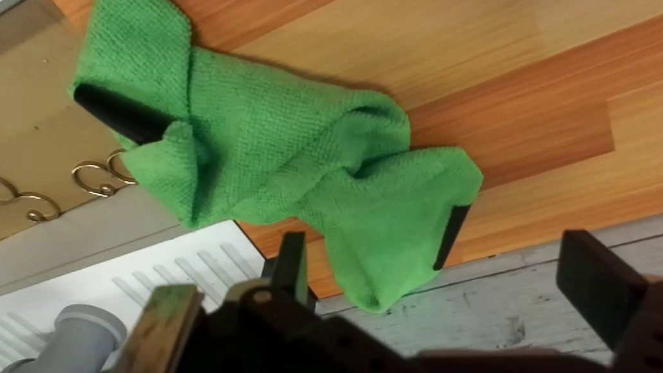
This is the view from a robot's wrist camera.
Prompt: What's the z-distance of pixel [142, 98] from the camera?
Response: about 21.4 centimetres

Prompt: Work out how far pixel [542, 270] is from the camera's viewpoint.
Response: about 24.2 centimetres

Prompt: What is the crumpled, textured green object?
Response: It is a cloth.

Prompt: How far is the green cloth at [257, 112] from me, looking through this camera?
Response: about 20.5 centimetres

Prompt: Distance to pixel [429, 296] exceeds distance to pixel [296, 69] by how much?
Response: about 4.9 centimetres

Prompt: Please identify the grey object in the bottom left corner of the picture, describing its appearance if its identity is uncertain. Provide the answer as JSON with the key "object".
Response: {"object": "grey cylindrical, pipe-like object"}

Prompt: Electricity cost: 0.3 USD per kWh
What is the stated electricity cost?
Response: 0.3 USD per kWh

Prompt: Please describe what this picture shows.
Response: A crumpled green cloth lies on a striped wooden surface beside a white ridged object, with dark gripper parts visible along the bottom edge.

